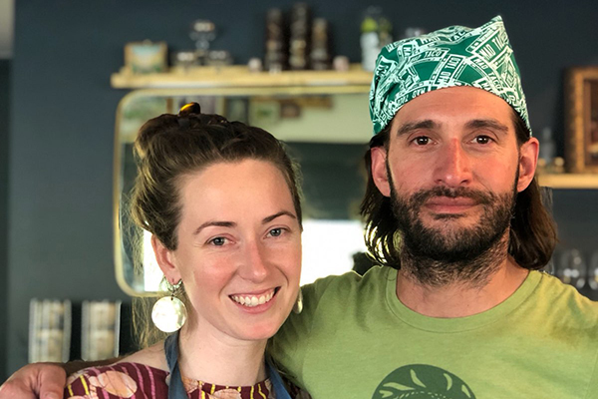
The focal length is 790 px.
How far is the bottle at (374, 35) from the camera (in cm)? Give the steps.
Opposite edges: (372, 6), (372, 71)
Actual size ≈ 36.6 cm
Size in the image = 71 - 6 = 65 px
Distance = focal length × actual size / size in the image = 790 × 36.6 / 65 = 444.8 cm
